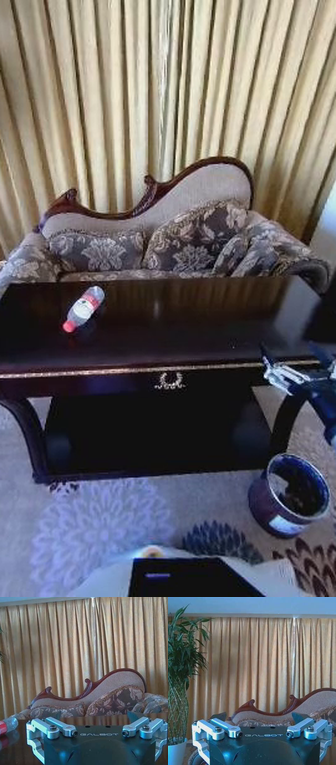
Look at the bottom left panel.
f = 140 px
Question: I need to know if point [149, 634] is closer than 4 meters to the camera. Answer yes or no.
Answer: yes

Question: depth from camera for point [82, 662]
Answer: That's 2.51 meters.

Question: From point [31, 681], how far is point [147, 613]?
Answer: 2.42 meters

Question: What depth would a depth sensor at the camera report for point [147, 613]?
Answer: I'd say 2.42 meters.

Question: From the camera, how far is point [142, 700]?
Answer: About 1.62 meters.

Question: Judge whether point [36, 665] lies more than 1 meter away from the camera. Answer yes or no.
Answer: yes

